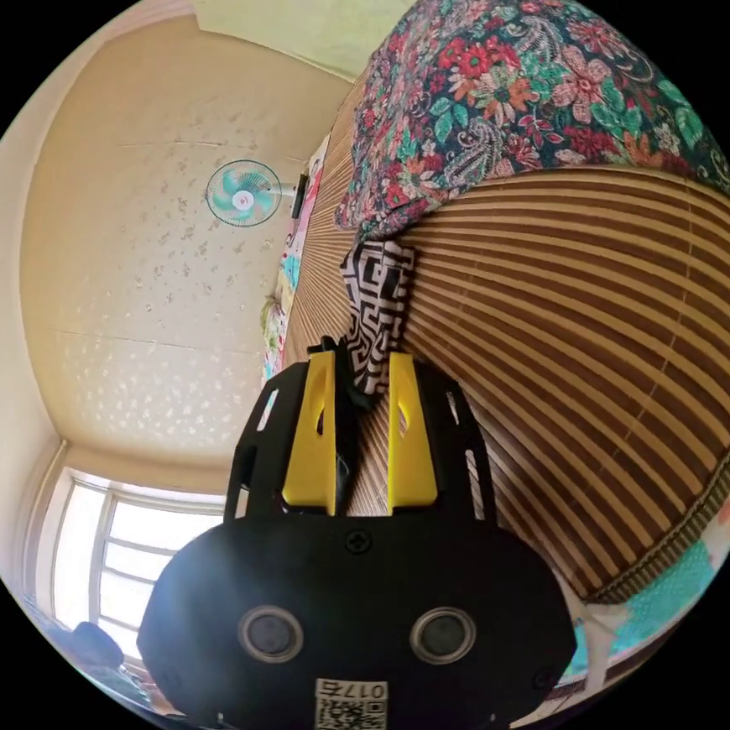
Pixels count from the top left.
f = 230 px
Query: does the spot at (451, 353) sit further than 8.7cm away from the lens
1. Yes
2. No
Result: 1
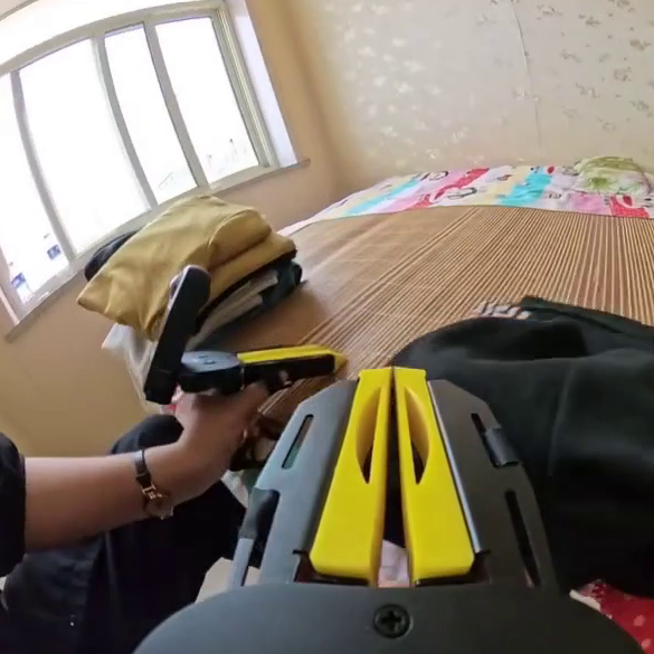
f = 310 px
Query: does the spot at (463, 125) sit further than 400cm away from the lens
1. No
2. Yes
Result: 1
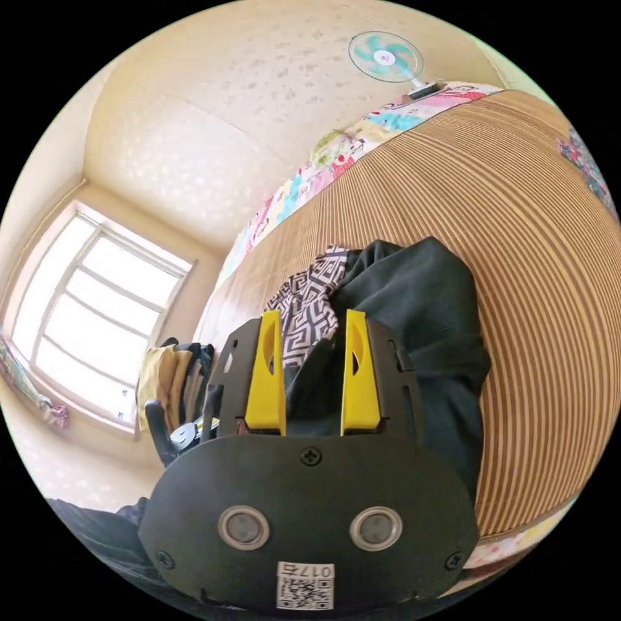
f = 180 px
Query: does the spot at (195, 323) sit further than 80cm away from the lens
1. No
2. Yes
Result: 2
